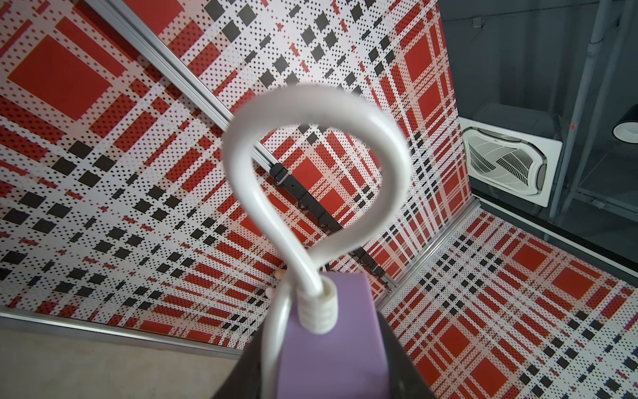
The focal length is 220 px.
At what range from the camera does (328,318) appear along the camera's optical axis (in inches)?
2.76

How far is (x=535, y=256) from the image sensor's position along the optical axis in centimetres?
77.1

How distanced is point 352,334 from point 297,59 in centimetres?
43.9

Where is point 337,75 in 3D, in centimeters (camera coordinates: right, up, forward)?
(3.0, 23.2, 45.6)

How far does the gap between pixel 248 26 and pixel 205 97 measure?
126 millimetres

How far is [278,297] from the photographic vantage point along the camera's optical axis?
0.073m

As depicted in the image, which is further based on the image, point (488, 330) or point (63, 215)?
point (488, 330)

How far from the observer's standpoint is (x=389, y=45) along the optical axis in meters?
0.482

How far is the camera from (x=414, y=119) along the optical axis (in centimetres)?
60.5

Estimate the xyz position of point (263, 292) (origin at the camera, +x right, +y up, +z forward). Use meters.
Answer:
(-0.173, -0.261, 0.659)

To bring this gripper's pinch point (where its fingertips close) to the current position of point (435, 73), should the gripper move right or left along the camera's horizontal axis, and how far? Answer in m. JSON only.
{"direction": "right", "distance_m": 0.290}

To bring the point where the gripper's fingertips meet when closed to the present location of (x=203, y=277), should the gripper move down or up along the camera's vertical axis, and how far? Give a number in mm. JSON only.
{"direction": "down", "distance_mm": 130}

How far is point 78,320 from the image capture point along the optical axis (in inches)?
16.99

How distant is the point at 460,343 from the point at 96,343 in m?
0.977

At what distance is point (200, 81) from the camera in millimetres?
330

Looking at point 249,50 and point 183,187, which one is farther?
point 183,187

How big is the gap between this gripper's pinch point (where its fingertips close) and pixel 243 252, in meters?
0.507

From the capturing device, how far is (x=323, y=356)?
66 millimetres

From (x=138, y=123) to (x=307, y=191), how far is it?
31.2 cm

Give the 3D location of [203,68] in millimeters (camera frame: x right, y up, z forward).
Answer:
(-186, 188, 351)

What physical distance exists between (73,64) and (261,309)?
644 mm

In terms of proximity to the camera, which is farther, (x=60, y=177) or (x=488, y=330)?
(x=488, y=330)

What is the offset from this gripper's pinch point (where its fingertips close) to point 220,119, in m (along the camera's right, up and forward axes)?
(-0.165, 0.168, 0.266)

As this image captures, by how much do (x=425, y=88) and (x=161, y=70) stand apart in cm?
56.7

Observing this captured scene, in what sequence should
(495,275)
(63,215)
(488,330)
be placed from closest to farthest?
1. (63,215)
2. (488,330)
3. (495,275)

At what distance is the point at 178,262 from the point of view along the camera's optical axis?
0.492 m

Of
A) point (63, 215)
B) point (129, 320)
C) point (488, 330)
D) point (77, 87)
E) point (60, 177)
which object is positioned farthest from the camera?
point (488, 330)
